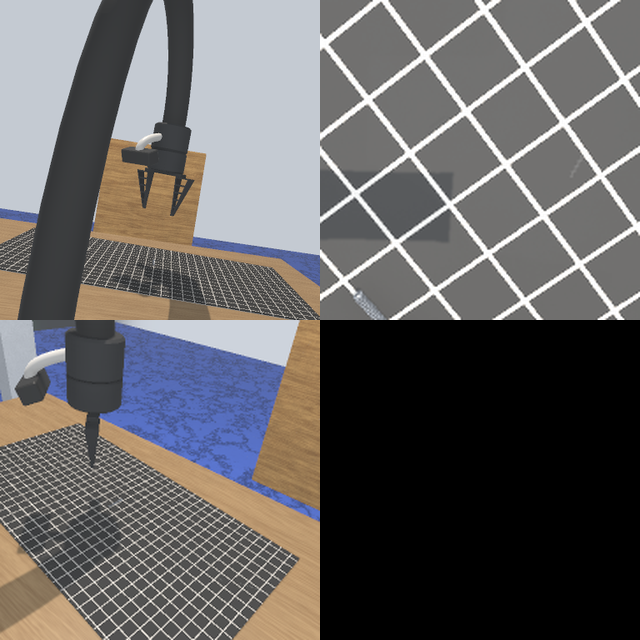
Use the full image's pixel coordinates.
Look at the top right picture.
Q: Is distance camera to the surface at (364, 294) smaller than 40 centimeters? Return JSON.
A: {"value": true}
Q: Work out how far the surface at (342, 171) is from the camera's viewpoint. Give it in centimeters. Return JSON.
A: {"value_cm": 19.4}
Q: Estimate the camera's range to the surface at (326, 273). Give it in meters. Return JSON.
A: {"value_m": 0.200}
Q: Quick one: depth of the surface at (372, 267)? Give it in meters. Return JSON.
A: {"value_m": 0.202}
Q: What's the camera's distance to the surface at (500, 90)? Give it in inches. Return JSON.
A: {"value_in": 7.7}
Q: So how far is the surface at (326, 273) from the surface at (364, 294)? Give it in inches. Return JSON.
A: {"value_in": 0.5}
